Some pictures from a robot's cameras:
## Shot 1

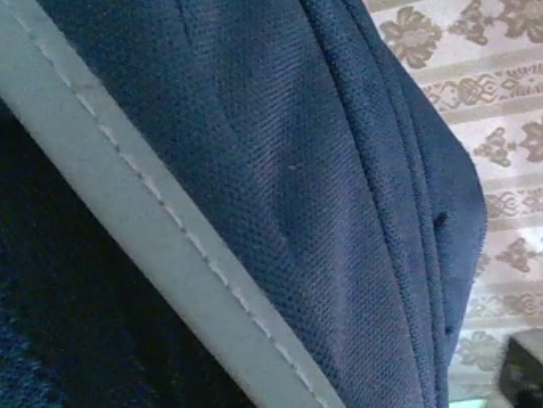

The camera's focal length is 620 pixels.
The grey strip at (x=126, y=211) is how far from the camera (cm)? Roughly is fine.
7
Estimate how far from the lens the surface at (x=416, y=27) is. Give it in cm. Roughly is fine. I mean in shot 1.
67
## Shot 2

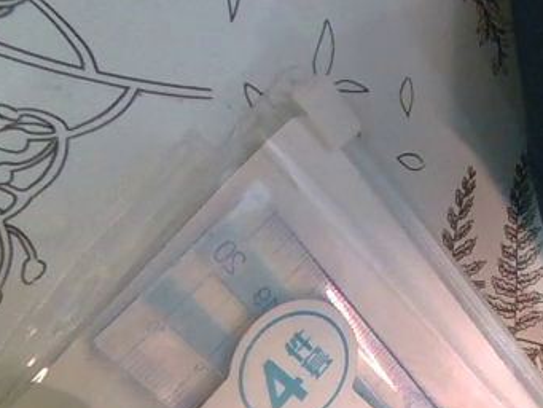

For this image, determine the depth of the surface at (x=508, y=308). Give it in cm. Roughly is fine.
14
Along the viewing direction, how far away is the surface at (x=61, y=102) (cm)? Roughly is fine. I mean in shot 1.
7
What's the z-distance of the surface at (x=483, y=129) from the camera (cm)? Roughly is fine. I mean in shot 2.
13
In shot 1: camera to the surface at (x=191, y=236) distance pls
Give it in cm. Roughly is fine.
7
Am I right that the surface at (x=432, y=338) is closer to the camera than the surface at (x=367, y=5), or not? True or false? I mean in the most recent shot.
false
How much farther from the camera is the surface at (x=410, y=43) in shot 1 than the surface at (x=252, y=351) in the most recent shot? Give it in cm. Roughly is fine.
57
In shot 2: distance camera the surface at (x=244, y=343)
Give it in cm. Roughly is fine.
11
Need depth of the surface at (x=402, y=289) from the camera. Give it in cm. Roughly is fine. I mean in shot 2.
12
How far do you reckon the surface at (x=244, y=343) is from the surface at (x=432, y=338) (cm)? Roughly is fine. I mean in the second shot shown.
4
